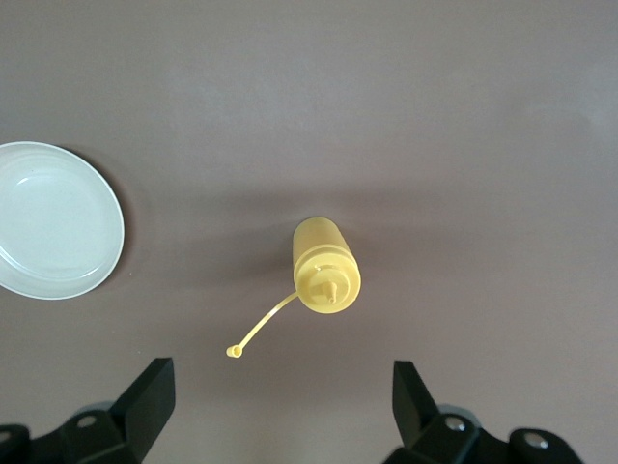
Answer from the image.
Operator: Where along the depth axis is the yellow bottle @ (326,266), counting from the camera, in millimetres? Roughly is fine.
Robot: 341 millimeters
Operator: How far is point (513,130) from where the picture was taken, in millimetres? Roughly is fine.
Robot: 488 millimeters
Operator: How far does point (100,258) lie from the point of view of this shot, in millimetres? Roughly is fine.
Robot: 486 millimeters
Operator: How much larger is the depth of point (212,423) than that of point (270,98), in millimetres? Roughly is fine.
Robot: 106 millimeters
Operator: Work out how far the yellow bottle @ (326,266) is from point (210,434). In millimetres, please. Roughly is fine.
Robot: 400 millimeters
Operator: If I'm looking through this camera, how far away is point (198,244), in millimetres? Roughly is fine.
Robot: 499 millimeters
Operator: If I'm looking through this camera, how far away is point (210,434), in millimetres? Roughly is fine.
Robot: 572 millimeters
Operator: From this vantage point, how far off is point (297,42), in millimetres? Roughly is fine.
Robot: 448 millimeters
